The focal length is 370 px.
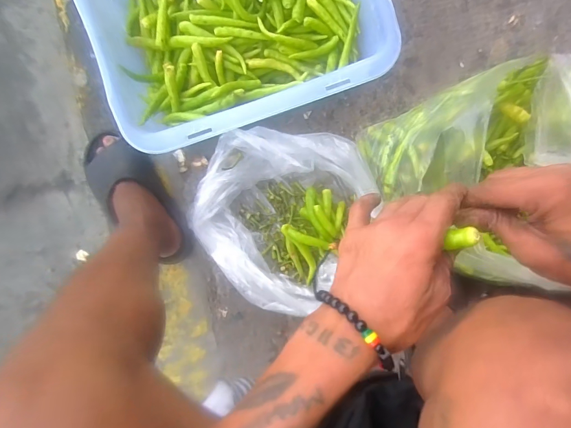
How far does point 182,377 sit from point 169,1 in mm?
613

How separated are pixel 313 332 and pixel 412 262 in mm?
78

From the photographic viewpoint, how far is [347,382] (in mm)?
214

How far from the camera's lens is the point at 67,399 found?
0.720ft

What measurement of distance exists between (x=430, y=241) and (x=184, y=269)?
50.7 cm

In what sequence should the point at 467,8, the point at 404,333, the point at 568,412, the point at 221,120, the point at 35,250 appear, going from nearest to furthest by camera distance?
the point at 568,412, the point at 404,333, the point at 221,120, the point at 467,8, the point at 35,250

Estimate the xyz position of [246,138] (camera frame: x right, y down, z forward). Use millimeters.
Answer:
(-55, -110, 553)

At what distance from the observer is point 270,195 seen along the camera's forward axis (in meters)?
0.633

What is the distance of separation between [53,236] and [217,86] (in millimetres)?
638

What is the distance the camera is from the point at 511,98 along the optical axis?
1.628 ft

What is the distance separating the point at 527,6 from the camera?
61.5 cm

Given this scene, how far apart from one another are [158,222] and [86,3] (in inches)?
12.18

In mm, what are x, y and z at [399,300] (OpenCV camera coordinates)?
(73, 55, 228)

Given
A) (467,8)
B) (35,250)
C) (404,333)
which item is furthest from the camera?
(35,250)

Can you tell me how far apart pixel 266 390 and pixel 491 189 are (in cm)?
20.5

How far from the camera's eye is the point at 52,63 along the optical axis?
3.090 feet

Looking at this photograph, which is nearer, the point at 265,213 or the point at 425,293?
the point at 425,293

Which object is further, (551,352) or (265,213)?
(265,213)

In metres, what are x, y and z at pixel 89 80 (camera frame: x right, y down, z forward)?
(-0.339, -0.230, 0.678)

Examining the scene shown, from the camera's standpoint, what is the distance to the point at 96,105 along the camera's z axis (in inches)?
26.79

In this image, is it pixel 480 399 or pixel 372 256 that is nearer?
pixel 480 399

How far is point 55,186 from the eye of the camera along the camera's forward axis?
91.5 centimetres

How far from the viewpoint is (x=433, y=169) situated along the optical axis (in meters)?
0.496
